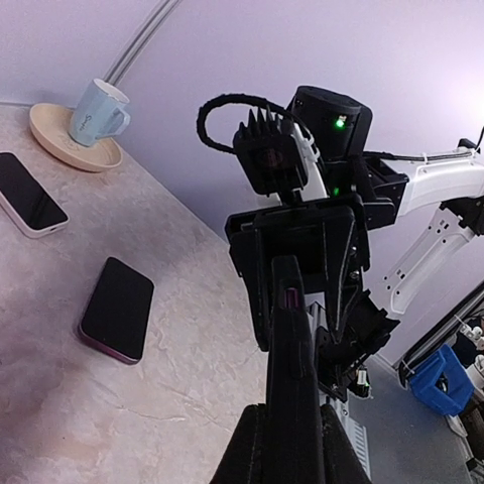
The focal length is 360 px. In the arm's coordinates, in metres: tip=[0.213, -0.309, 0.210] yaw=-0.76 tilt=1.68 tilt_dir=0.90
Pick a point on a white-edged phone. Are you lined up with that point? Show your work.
White-edged phone: pixel (20, 195)
Where the gripper would land if lowered vertically: below the picture
Gap right in the picture ≈ -0.259 m
Gap up in the picture ≈ 0.271 m
Picture right, in the arm's axes = (cos(yaw), sin(yaw)) = (cos(-0.76), sin(-0.76)) = (0.725, -0.689)
Picture up, in the arm's axes = (-sin(yaw), cos(yaw)) = (0.689, 0.725)
Move = gap right · picture right + gap up · picture up = -0.259 · (0.725, -0.689) + 0.271 · (0.689, 0.725) = (-0.001, 0.375) m
Target = tip + move = (0.213, -0.309) + (-0.001, 0.375) = (0.212, 0.066) m
Length of the move = √((-0.001)² + 0.375²) = 0.375 m
Lined up (within 0.02 m)? 0.375 ≥ 0.02, so no
